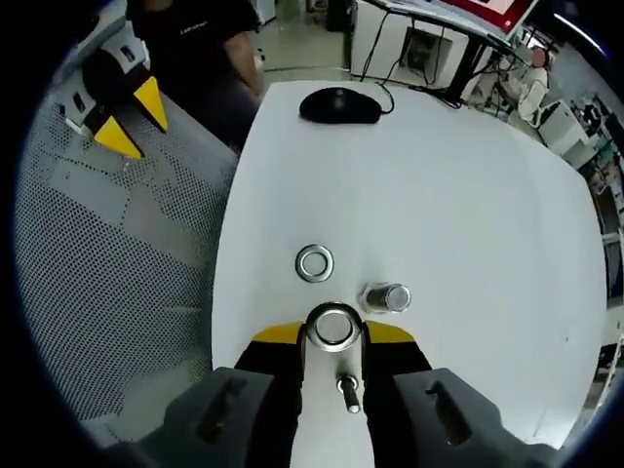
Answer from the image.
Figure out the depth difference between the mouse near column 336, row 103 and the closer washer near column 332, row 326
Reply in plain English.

Depth-wise, the mouse near column 336, row 103 exceeds the washer near column 332, row 326 by 10.7 centimetres.

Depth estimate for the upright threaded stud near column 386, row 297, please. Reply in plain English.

The scene depth at the upright threaded stud near column 386, row 297 is 11.9 centimetres.

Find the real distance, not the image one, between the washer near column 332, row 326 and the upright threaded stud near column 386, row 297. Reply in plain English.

Between the washer near column 332, row 326 and the upright threaded stud near column 386, row 297, the distance is 3.9 centimetres.

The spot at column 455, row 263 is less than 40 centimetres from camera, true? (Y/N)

Y

